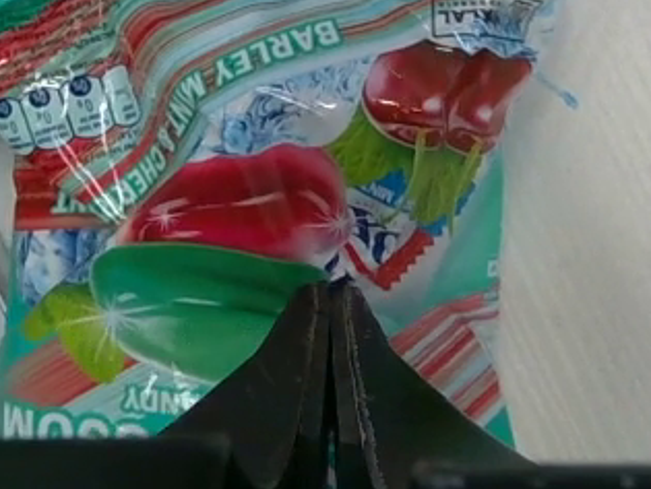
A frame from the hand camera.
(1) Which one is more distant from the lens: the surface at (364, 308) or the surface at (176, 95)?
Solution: The surface at (176, 95).
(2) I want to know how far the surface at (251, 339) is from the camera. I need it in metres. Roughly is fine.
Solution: 0.15 m.
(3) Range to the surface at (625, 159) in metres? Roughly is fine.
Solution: 0.16 m.
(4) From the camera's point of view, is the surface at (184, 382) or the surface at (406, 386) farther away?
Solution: The surface at (184, 382).
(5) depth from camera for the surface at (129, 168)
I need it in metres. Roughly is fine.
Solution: 0.16 m.
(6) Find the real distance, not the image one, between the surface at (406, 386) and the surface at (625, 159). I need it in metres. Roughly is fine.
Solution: 0.09 m.
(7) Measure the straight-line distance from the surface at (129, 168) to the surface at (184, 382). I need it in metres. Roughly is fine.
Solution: 0.04 m.
